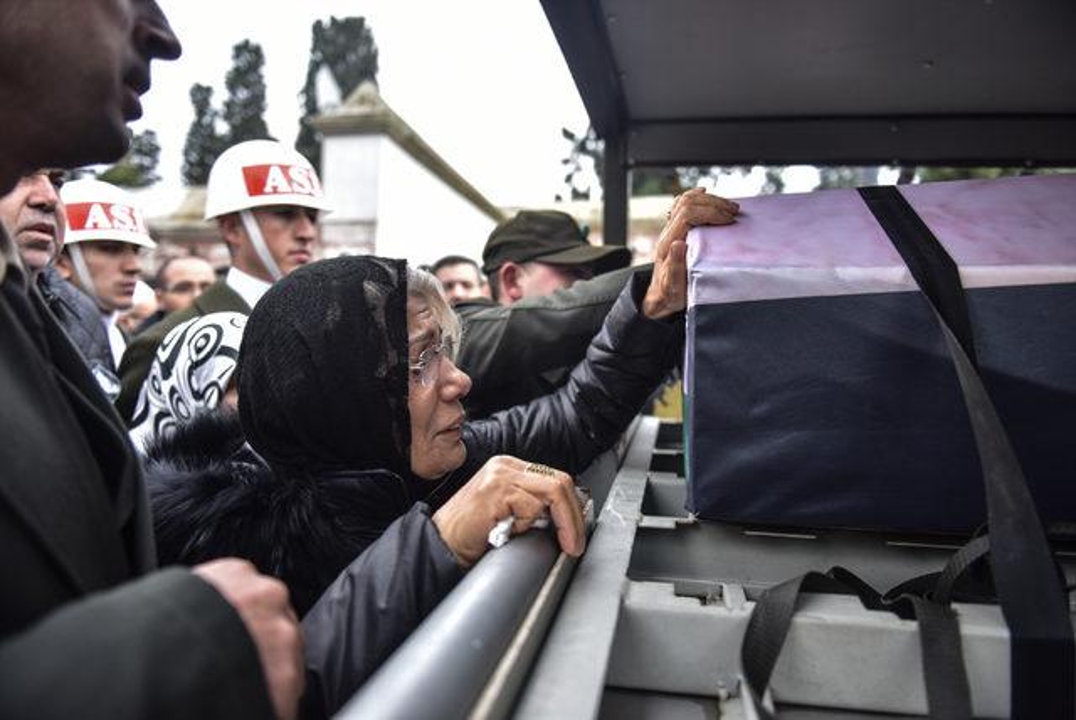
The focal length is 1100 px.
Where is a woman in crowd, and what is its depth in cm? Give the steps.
Position in the image: (395, 429)
Edges: (158, 550), (733, 212)
Size in the image = √((733 − 158)² + (550 − 212)²) = 667 px
Physical size ≈ 96.3 cm
Depth = focal length × physical size / size in the image = 1100 × 96.3 / 667 = 158.8 cm
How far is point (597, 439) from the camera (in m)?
1.957
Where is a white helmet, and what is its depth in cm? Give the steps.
Position in the image: (261, 179)
Edges: (209, 182), (316, 177)
Size in the image = √((316 − 209)² + (182 − 177)²) = 107 px
Physical size ≈ 26.8 cm
Depth = focal length × physical size / size in the image = 1100 × 26.8 / 107 = 275.5 cm
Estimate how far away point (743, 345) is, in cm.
147.4
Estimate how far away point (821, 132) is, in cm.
246.1
